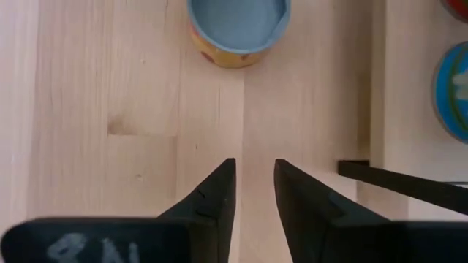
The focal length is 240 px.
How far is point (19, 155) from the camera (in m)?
0.15
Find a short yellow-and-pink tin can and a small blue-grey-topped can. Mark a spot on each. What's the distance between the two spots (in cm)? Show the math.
Short yellow-and-pink tin can: pixel (238, 28), depth ≈ 15.3 cm
Small blue-grey-topped can: pixel (450, 81), depth ≈ 13.7 cm
Gap in the image plane ≈ 12.9 cm
Depth gap = 15.3 - 13.7 = 1.6 cm
Straight-line distance = √(gap in the image plane² + depth gap²) = √(12.9² + 1.6²) = 13.0 cm
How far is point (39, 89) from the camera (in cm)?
15.7
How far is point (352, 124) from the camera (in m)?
0.19
